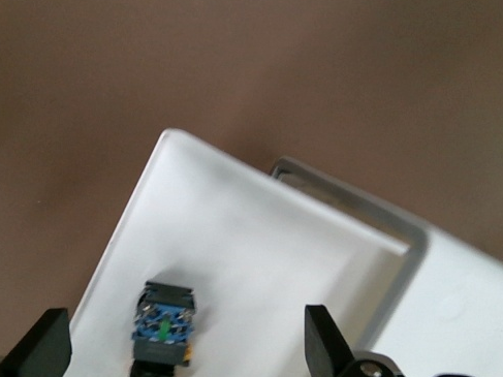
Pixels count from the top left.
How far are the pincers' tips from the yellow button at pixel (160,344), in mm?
105 millimetres
